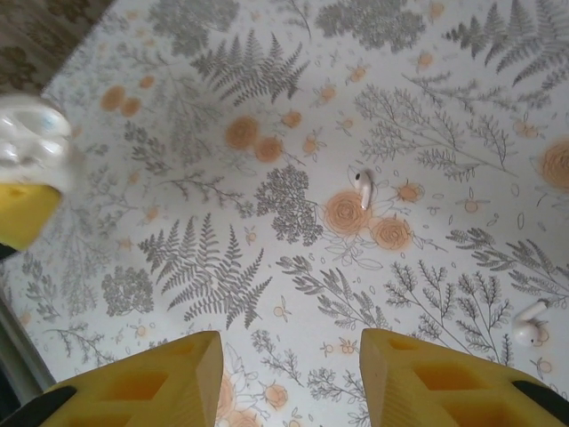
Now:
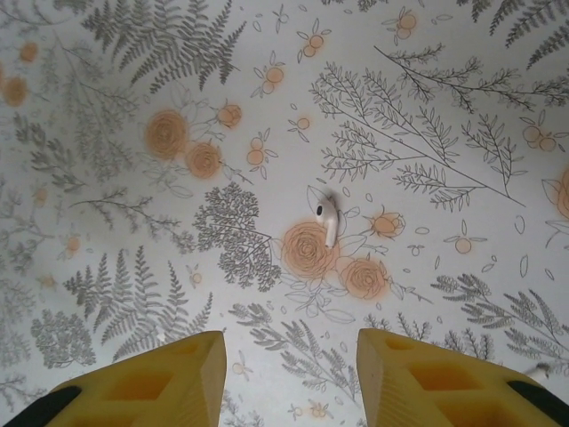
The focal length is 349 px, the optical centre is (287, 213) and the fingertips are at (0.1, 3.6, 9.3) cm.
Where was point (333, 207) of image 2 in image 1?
[368, 179]
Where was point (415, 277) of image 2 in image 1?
[433, 231]
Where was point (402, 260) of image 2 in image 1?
[422, 218]
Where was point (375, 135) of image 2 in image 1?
[401, 130]
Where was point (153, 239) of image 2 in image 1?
[220, 208]
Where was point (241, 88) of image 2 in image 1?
[302, 102]
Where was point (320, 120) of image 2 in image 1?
[360, 121]
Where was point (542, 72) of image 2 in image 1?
[523, 88]
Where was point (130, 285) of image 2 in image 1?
[194, 244]
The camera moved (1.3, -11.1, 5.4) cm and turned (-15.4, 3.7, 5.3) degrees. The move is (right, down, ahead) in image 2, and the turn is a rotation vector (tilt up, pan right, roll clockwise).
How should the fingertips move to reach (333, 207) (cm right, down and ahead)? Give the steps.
Same point in image 1: (368, 179)
Lens distortion: small
With the camera's turn undone = (368, 179) rotated by (15.4, -3.7, -5.3) degrees = (341, 74)
Parallax in y = 74 - 207 = -133 px
Pixels from centre = 74 - 213 = -139 px
Depth = (focal length * move down - pixels from centre * move ahead) / parallax = (349 * (-11.1) - (-139) * 5.4) / (-133) = (-3873.9 - (-750.6)) / (-133) = -3123.3 / (-133) = 23.5 cm
Right of the camera = (x - centre x) * depth / focal length = (333 - 287) * 23.5 / 349 = 3.1 cm
Down from the camera = (y - centre y) * depth / focal length = (207 - 213) * 23.5 / 349 = -0.4 cm
Offset = (right, down, depth) - fingertips = (3.1, -0.4, 23.5) - (0.1, 3.6, 9.3) = (3.0, -4.0, 14.2) cm
Between the fingers? no
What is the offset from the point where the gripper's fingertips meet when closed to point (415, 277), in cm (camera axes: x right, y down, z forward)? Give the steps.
Same point in image 1: (433, 231)
Lens distortion: small
With the camera's turn undone = (433, 231) rotated by (15.4, -3.7, -5.3) degrees = (407, 124)
Parallax in y = 124 - 277 = -153 px
Pixels from centre = 124 - 213 = -89 px
Depth = (focal length * move down - pixels from centre * move ahead) / parallax = (349 * (-11.1) - (-89) * 5.4) / (-153) = (-3873.9 - (-480.6)) / (-153) = -3393.3 / (-153) = 22.2 cm
Right of the camera = (x - centre x) * depth / focal length = (415 - 287) * 22.2 / 349 = 8.1 cm
Down from the camera = (y - centre y) * depth / focal length = (277 - 213) * 22.2 / 349 = 4.1 cm
Offset = (right, down, depth) - fingertips = (8.1, 4.1, 22.2) - (0.1, 3.6, 9.3) = (8.0, 0.5, 12.9) cm
Between the fingers? no
